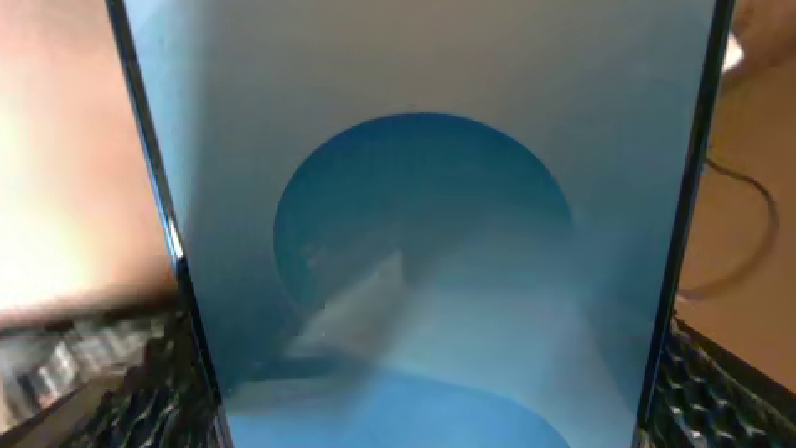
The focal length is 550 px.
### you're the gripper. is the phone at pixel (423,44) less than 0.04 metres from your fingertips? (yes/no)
no

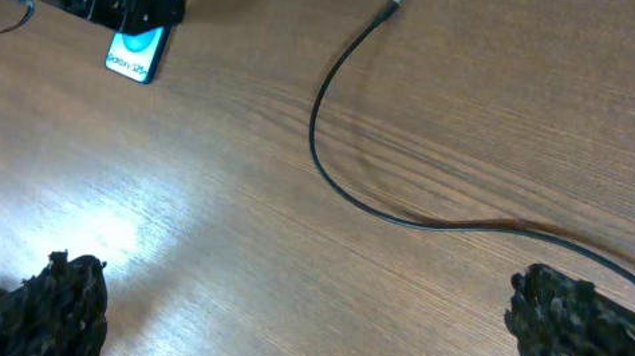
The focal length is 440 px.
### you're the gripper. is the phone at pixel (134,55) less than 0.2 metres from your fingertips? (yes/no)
no

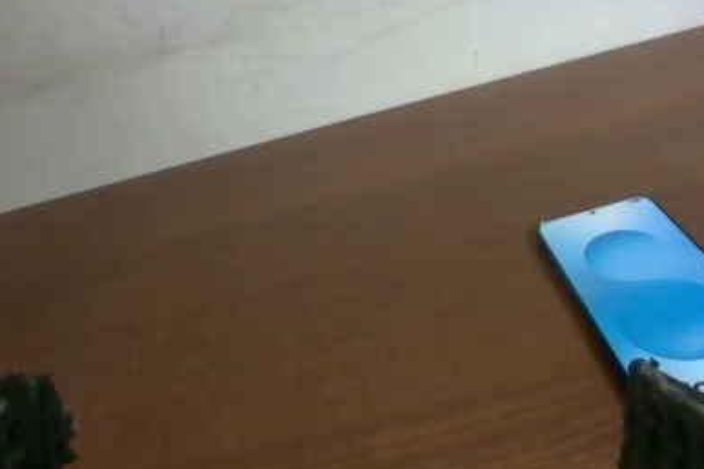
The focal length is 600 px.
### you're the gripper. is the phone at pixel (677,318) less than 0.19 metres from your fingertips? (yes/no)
no

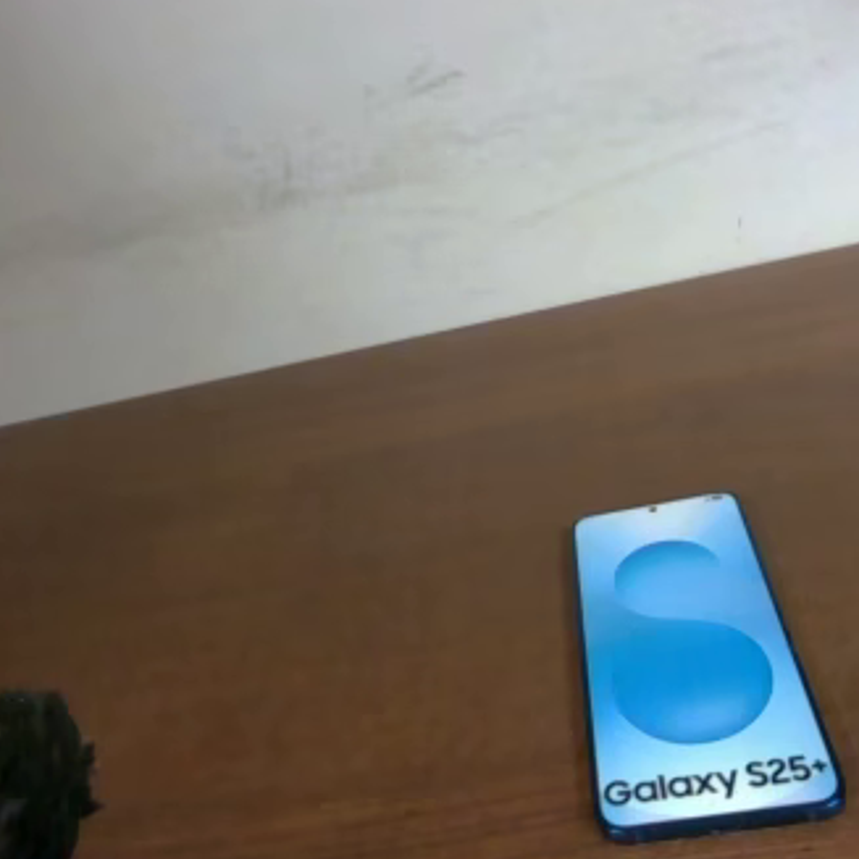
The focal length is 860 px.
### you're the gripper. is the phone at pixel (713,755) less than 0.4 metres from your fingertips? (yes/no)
yes

